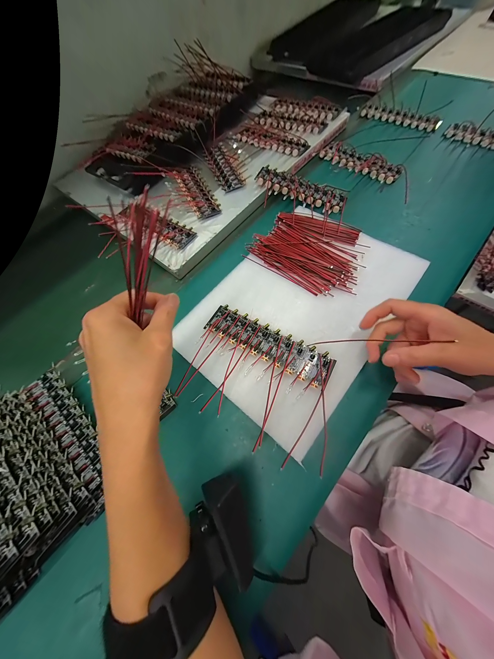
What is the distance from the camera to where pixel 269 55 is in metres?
0.624

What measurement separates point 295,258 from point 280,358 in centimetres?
15.5

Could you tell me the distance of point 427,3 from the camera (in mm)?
636

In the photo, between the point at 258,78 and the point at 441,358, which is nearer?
the point at 441,358

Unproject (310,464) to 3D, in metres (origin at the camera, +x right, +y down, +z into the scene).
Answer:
(0.064, 0.137, 0.212)

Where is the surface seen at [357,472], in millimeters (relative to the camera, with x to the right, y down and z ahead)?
(160, 207, 301)

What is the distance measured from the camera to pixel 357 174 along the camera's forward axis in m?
0.393

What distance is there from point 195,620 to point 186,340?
0.224 m

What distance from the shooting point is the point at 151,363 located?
13.6cm

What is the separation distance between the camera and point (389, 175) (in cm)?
38.0

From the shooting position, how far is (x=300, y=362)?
0.811 feet

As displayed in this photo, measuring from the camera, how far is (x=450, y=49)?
587 millimetres

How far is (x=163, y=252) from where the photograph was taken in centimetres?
33.5

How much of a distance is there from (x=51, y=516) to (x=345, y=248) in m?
0.445

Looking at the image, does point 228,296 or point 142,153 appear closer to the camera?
point 228,296

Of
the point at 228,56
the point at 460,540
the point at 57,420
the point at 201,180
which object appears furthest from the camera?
the point at 228,56

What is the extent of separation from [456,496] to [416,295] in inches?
9.75

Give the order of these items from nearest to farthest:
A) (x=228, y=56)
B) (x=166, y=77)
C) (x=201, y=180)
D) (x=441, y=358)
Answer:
(x=441, y=358) → (x=201, y=180) → (x=166, y=77) → (x=228, y=56)

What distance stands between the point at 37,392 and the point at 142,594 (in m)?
0.260

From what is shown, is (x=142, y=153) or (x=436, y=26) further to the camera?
(x=436, y=26)

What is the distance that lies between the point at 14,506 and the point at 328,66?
0.974 metres

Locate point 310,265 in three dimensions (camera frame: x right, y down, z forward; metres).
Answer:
(0.091, -0.091, 0.299)

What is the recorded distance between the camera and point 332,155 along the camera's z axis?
410 mm
